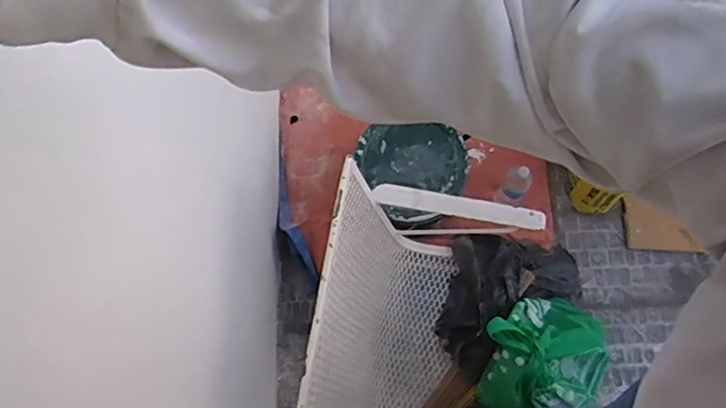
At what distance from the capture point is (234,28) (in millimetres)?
234

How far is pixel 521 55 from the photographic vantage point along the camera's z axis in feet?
0.814

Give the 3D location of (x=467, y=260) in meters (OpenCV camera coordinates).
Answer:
(0.259, 0.139, 1.396)

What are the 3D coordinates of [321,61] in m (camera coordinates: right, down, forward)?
(-0.018, -0.061, 0.246)

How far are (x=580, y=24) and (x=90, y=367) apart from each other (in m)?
1.088

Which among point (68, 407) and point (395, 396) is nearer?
point (68, 407)

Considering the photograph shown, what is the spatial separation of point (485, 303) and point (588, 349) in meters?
0.240

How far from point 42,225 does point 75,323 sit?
0.621ft

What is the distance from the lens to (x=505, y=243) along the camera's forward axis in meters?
1.389

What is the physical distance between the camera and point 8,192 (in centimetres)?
98.7

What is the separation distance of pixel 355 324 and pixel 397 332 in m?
0.202

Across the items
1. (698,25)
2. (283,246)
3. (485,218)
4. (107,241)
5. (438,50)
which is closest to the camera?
(698,25)

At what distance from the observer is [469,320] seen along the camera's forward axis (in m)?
1.306

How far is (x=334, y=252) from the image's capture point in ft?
3.457

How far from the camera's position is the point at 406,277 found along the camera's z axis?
1.405m

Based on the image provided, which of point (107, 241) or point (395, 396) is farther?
point (395, 396)

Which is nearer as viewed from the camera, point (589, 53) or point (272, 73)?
point (589, 53)

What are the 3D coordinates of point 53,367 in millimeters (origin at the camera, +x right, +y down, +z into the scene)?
(-539, 286, 1003)

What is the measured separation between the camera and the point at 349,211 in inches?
43.57

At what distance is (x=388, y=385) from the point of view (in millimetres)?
1319

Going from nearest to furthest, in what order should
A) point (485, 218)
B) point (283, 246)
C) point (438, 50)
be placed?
1. point (438, 50)
2. point (485, 218)
3. point (283, 246)

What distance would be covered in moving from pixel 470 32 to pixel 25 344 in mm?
1000

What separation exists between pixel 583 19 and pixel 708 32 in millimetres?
46
